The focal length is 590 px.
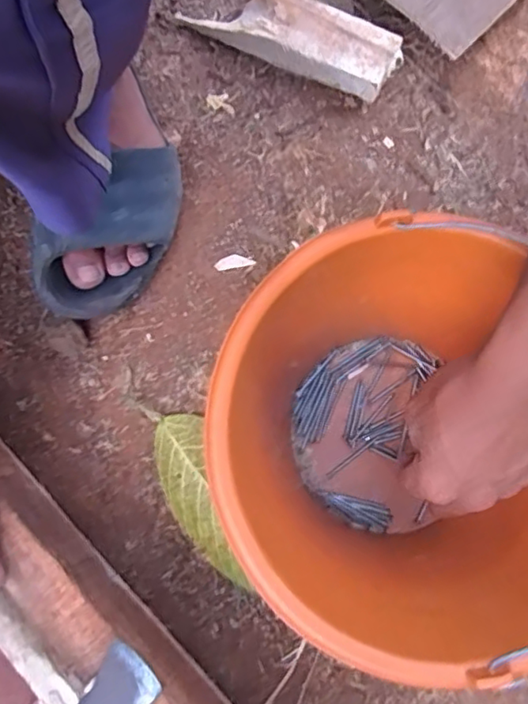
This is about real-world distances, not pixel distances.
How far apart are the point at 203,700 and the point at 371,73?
50.5 cm

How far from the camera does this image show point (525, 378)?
31.0 centimetres

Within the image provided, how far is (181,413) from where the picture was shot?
1.624ft

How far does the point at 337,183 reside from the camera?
1.723 feet

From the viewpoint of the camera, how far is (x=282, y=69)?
54.1cm

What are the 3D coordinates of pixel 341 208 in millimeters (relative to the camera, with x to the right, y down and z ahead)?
(71, -132, 521)

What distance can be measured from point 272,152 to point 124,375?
241 millimetres

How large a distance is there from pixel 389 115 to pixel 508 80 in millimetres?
123

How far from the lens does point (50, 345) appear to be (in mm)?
511

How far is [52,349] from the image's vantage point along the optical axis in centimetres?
51.4

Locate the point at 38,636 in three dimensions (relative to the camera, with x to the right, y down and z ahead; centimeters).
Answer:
(-14.2, 17.8, 40.1)

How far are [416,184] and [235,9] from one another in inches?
10.11

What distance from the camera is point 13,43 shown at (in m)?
0.166

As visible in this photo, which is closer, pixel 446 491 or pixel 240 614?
pixel 446 491

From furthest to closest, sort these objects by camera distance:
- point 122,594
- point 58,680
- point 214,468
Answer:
1. point 122,594
2. point 58,680
3. point 214,468

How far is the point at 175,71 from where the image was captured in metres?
0.549

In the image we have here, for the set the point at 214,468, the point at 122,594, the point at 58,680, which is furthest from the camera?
the point at 122,594

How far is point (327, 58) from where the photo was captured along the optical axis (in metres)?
0.503

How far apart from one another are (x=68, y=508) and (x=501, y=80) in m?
0.547

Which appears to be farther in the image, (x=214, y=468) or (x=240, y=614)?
(x=240, y=614)

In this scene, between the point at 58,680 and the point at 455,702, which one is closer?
the point at 58,680

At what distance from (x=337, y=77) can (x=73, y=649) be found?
49.0cm

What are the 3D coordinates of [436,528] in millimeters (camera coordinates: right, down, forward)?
(131, 132, 454)
